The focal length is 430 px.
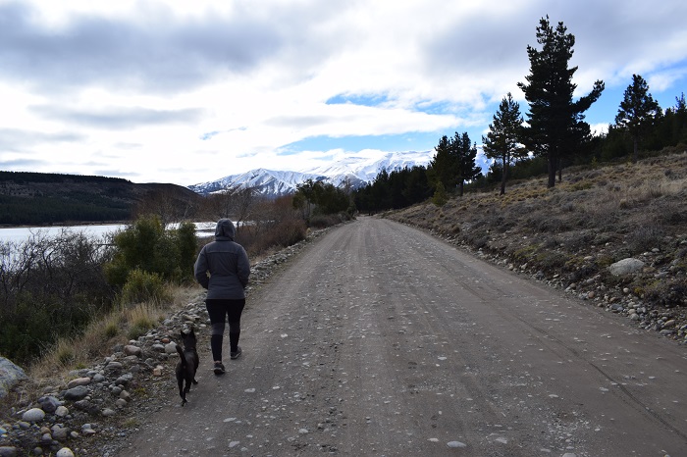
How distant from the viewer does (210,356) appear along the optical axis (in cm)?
664

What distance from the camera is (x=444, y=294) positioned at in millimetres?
10008

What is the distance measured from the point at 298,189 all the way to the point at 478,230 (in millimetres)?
41618

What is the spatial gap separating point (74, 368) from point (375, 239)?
831 inches

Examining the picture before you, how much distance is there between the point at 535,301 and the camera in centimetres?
900

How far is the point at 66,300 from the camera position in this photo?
14.8m

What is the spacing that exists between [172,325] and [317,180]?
185 ft

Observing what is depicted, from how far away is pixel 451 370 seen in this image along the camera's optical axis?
5.46m

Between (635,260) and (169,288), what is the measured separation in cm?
1163

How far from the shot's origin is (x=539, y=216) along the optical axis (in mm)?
17891

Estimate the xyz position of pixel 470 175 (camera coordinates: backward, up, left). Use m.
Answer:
(-67.56, 8.31, -19.74)

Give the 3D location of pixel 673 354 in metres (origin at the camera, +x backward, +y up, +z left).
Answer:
(-5.71, -1.66, -4.34)

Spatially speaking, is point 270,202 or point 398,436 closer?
point 398,436

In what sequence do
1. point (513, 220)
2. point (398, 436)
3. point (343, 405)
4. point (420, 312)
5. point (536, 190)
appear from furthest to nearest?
point (536, 190)
point (513, 220)
point (420, 312)
point (343, 405)
point (398, 436)

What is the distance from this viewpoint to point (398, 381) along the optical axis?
17.0ft

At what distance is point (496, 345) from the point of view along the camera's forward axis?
20.8 feet

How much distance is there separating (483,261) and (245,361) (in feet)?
35.5

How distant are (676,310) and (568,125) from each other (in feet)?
106

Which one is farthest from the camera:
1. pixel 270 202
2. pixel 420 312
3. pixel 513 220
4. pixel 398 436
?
pixel 270 202

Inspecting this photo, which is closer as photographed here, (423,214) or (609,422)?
(609,422)

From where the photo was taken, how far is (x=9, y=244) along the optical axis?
2711cm

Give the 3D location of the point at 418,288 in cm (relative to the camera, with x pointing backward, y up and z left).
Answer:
(-1084, -150, -187)

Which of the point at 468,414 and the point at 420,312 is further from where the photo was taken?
the point at 420,312
